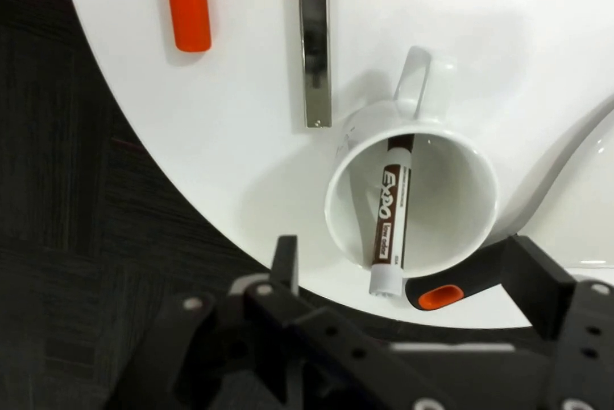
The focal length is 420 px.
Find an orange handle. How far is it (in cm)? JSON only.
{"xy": [190, 25], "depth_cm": 24.2}
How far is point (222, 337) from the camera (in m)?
0.111
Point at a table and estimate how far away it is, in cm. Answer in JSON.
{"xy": [239, 85], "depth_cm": 27.7}
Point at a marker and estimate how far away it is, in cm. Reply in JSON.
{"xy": [393, 205], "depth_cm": 22.3}
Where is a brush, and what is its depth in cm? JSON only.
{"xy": [481, 272], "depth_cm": 33.0}
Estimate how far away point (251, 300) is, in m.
0.113
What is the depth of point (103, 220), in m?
1.188
